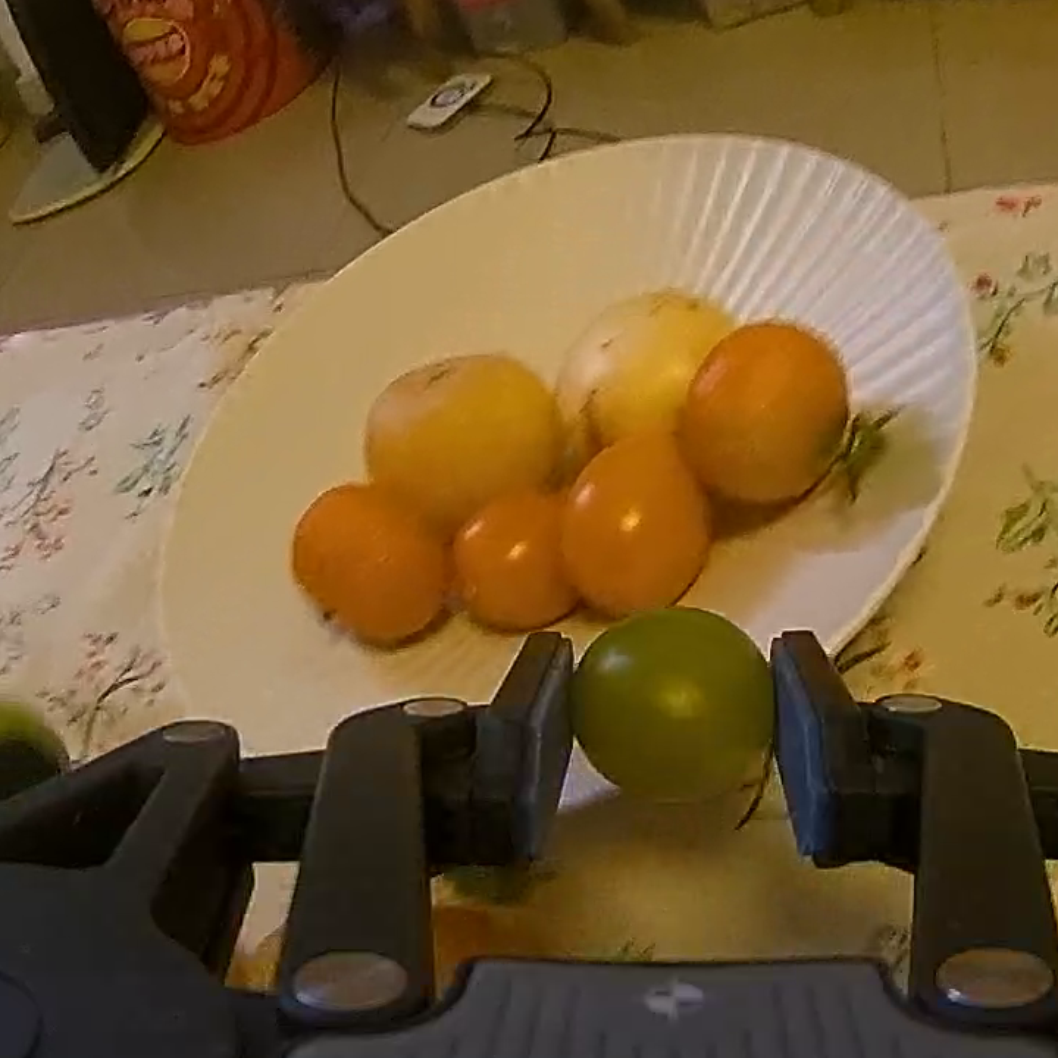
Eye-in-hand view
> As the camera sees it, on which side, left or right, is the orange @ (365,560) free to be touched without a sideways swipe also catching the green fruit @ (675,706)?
left
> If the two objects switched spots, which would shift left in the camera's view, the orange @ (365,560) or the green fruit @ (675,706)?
the green fruit
